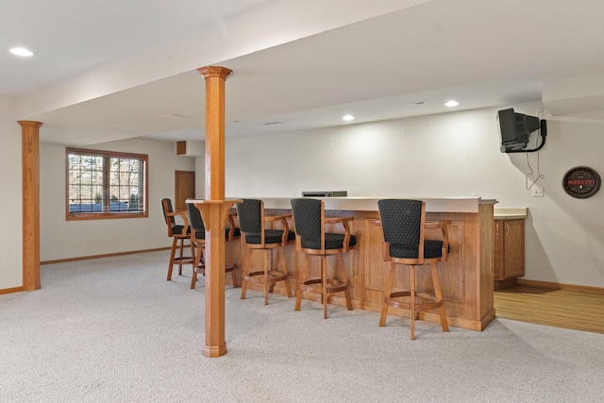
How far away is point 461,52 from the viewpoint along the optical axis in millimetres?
2707

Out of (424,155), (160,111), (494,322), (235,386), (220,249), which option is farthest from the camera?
(424,155)

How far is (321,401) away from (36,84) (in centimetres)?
432

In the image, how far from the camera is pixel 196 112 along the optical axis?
184 inches

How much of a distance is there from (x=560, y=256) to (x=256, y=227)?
12.4 feet

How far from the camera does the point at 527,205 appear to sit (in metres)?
5.24

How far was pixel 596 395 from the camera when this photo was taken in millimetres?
2225

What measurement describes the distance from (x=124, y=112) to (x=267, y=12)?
2.72 m

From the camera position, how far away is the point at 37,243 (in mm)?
5051

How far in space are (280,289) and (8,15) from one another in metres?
3.34

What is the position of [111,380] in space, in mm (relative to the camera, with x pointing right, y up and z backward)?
(-1131, -1066, -2408)

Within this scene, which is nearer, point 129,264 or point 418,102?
point 418,102

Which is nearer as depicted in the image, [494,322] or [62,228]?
[494,322]

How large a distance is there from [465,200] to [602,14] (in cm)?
150

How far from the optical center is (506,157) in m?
5.37

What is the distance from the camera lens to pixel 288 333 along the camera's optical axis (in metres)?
3.22

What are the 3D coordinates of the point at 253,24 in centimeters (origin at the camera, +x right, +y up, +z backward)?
(-31, 115, -262)

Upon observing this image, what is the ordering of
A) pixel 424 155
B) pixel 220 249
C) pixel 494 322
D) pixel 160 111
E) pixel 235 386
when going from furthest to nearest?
pixel 424 155 > pixel 160 111 > pixel 494 322 > pixel 220 249 > pixel 235 386

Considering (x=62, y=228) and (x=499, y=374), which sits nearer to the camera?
(x=499, y=374)

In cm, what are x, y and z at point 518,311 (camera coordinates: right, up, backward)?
(210, -107, -394)

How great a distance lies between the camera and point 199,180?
30.2ft

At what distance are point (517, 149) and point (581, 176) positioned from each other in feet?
2.53

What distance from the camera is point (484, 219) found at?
136 inches
